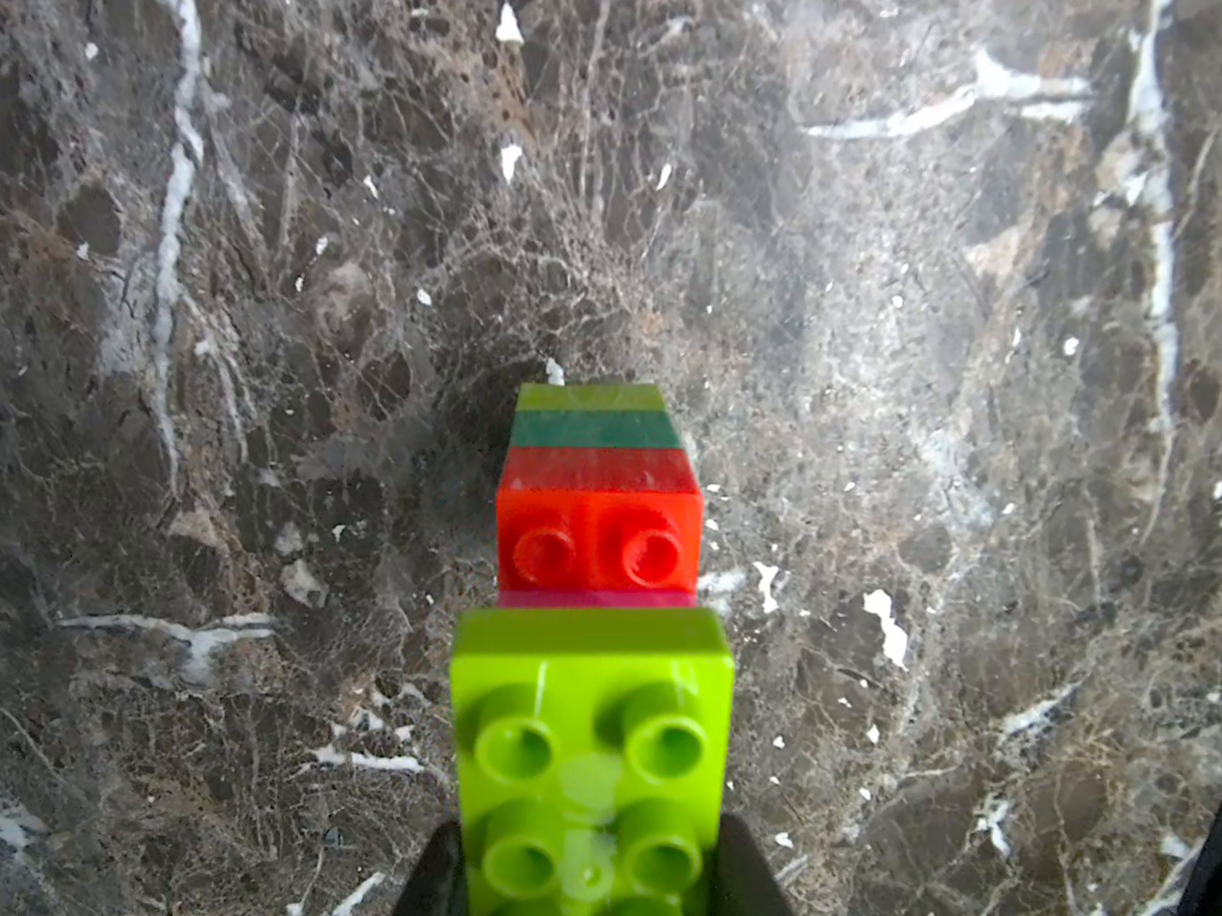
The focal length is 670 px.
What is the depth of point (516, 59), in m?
0.166
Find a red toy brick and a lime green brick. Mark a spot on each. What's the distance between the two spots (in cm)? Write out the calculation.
Red toy brick: pixel (600, 511), depth ≈ 10.2 cm
Lime green brick: pixel (586, 694), depth ≈ 7.3 cm
Difference in the image plane ≈ 1.7 cm
Depth difference = 10.2 - 7.3 = 2.9 cm
Distance = sqrt(difference in the image plane^2 + depth difference^2) = sqrt(1.7^2 + 2.9^2) = 3.4 cm
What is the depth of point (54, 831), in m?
0.255
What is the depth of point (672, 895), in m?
0.077
